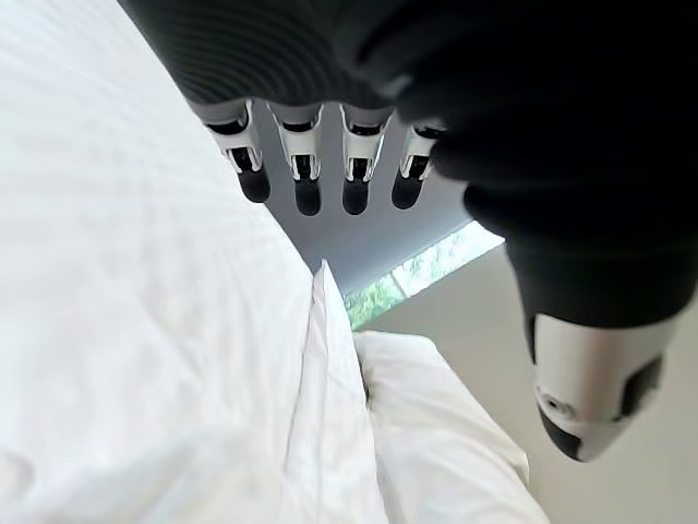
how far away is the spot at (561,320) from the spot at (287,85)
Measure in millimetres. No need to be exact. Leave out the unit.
71
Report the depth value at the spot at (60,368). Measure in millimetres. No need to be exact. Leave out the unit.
102
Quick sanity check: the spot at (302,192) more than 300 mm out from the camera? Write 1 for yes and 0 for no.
0
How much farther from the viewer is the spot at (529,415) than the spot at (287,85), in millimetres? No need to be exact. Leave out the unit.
728
